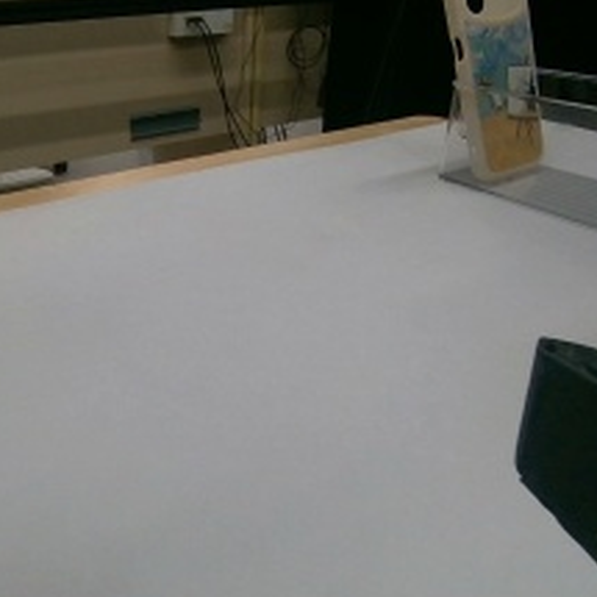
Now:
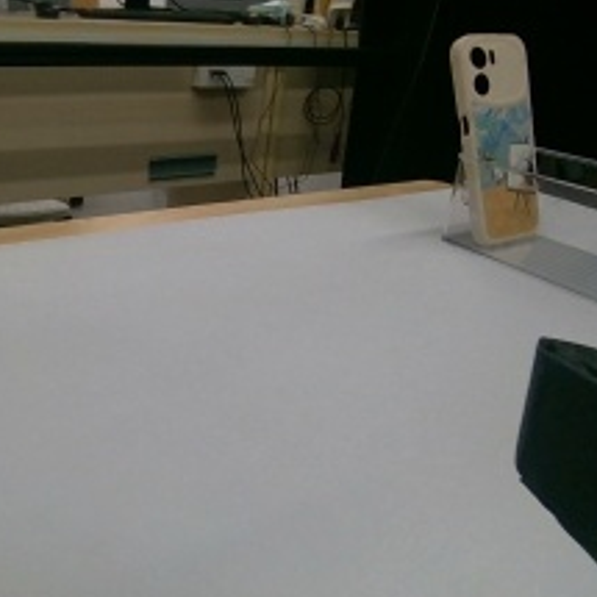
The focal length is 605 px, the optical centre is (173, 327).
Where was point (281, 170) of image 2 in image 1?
[268, 119]
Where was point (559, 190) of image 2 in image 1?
[564, 113]
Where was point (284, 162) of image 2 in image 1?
[270, 110]
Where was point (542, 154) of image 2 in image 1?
[544, 74]
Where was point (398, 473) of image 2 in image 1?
[404, 448]
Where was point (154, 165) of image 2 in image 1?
[135, 123]
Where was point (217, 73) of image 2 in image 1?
[194, 20]
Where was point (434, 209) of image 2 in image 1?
[429, 146]
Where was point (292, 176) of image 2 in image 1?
[280, 124]
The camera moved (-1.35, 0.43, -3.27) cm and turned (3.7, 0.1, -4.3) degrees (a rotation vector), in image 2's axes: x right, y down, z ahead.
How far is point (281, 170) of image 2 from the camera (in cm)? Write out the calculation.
In image 1: (268, 119)
Lens distortion: small
With the camera's turn undone = (268, 119) rotated by (-3.7, -0.1, 4.3) degrees = (279, 169)
Parallax in x = 279 - 281 = -2 px, too small to triangulate
Estimated depth ≈ 185.3 cm
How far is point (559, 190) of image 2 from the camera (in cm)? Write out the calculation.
In image 1: (564, 113)
Lens distortion: small
With the camera's turn undone = (564, 113) rotated by (-3.7, -0.1, 4.3) degrees = (568, 185)
Parallax in x = 568 - 559 = 9 px, too small to triangulate
Estimated depth ≈ 47.6 cm
